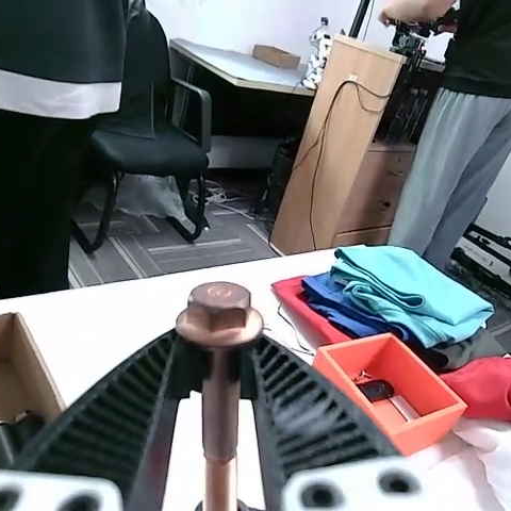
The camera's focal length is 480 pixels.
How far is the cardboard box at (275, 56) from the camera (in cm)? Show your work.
Real span ≈ 22.2 cm
Endpoints: (253, 48), (297, 65)
Span in the image = sqrt((297 - 253)^2 + (65 - 48)^2) = 47 px
Distance = focal length * real span / span in the image = 480 * 22.2 / 47 = 226.7 cm
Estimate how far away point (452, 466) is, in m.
0.42
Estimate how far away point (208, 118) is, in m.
1.80
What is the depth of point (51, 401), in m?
0.33
